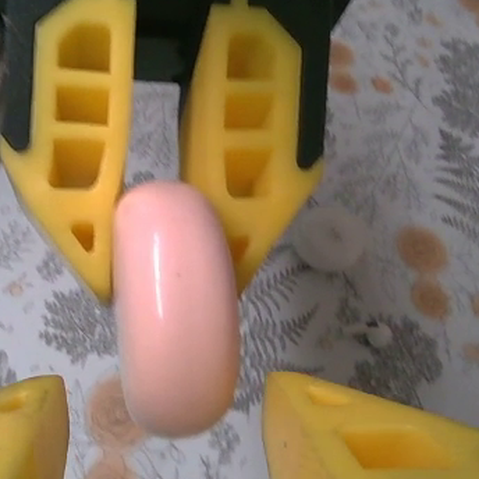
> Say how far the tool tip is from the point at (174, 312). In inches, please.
Approximately 0.7 inches.
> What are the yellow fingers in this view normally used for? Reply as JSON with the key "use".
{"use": "gripping and holding objects"}
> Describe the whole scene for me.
A smooth, rounded pink object sits at the tips of two yellow fingers with dark backing. More yellow pieces show at the bottom corners. Behind them is a pale surface printed with grey leaves and orange flowers, with a round whitish item and a small white item on it.
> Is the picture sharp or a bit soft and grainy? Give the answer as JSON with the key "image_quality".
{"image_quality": "a bit soft and grainy"}
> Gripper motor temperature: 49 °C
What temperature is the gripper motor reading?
The gripper motor is reading 49 °C.
